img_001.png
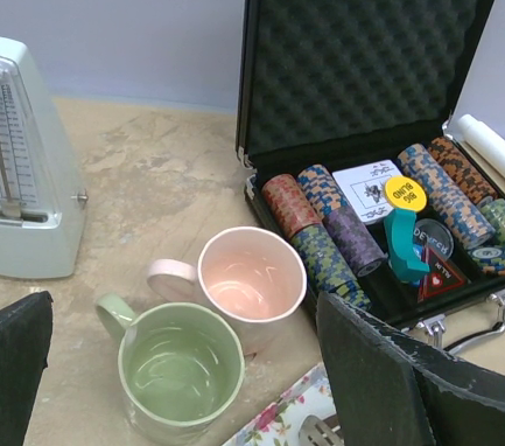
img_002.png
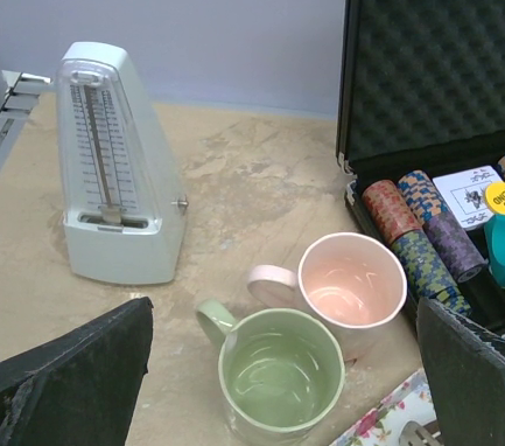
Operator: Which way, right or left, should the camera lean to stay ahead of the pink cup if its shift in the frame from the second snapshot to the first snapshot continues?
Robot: left
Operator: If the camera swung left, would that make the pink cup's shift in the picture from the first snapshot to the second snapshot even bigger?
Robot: yes
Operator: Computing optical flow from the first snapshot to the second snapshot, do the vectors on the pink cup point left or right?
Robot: right
